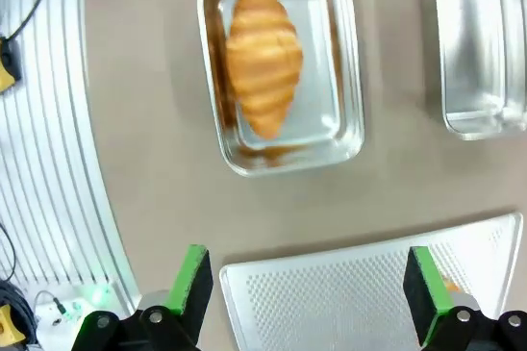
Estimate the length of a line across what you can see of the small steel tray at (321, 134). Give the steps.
True size ≈ 12.7 cm
Edge pixels: (207, 74), (356, 53)
Size in pixels = √((356 - 207)² + (74 - 53)²) = 150 px
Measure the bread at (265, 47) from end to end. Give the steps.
True size ≈ 11.5 cm
Edge pixels: (247, 120), (277, 0)
Size in pixels = √((277 - 247)² + (120 - 0)²) = 124 px
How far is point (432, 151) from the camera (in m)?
0.38
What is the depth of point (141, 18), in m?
0.30
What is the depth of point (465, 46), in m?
0.36
